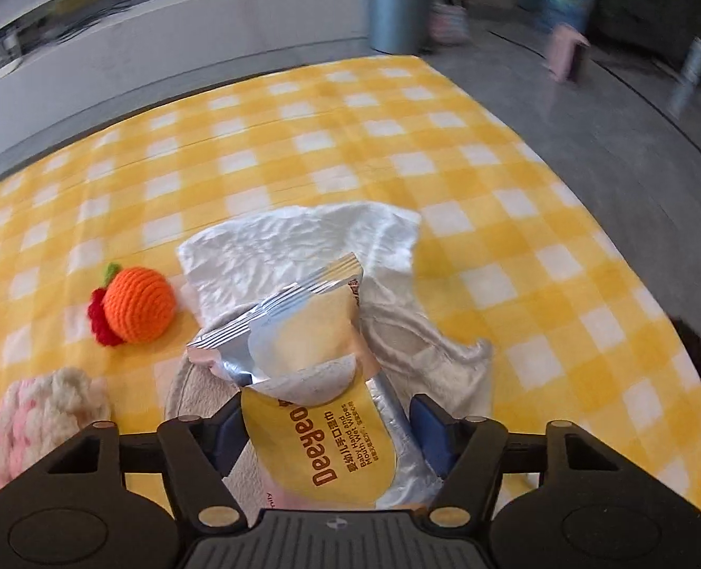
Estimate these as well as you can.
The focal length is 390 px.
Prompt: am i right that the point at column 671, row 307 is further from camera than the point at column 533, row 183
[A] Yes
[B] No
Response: A

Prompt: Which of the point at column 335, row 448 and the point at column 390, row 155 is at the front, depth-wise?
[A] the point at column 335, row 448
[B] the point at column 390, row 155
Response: A

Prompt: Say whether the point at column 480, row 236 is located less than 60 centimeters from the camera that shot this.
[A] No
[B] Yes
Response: B

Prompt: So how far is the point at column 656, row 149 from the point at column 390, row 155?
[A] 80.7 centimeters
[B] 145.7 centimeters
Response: B

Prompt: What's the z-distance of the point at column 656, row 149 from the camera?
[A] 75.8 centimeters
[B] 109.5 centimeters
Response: B

